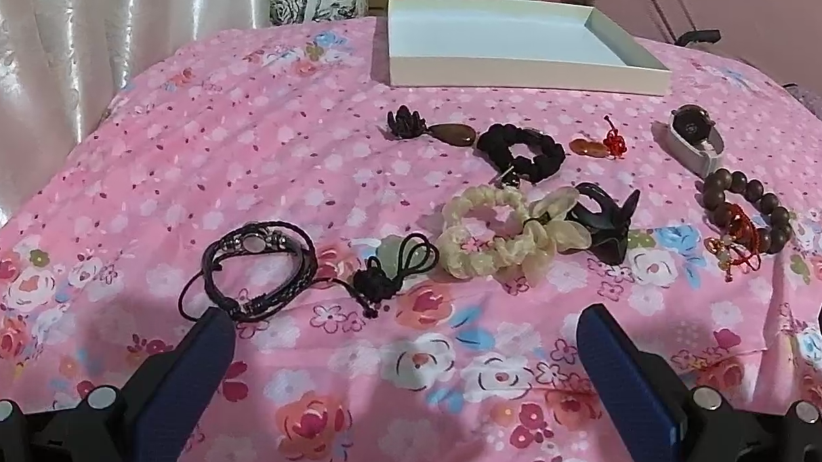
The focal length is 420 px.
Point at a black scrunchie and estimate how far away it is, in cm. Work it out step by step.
Location: (495, 142)
Opposite edges: (476, 146), (560, 165)
Apparent size = √((560 - 476)² + (165 - 146)²) = 86 px
Real size ≈ 6.7 cm
Depth = focal length × real size / apparent size = 420 × 6.7 / 86 = 32.7 cm
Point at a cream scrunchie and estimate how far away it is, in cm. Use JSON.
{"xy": [547, 234], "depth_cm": 21.4}
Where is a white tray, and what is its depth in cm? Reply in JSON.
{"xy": [442, 42], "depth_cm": 51.0}
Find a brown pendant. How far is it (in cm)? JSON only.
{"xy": [454, 133], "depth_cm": 34.4}
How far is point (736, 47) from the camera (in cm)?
99.4
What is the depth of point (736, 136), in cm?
35.5
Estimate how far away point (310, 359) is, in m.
0.195
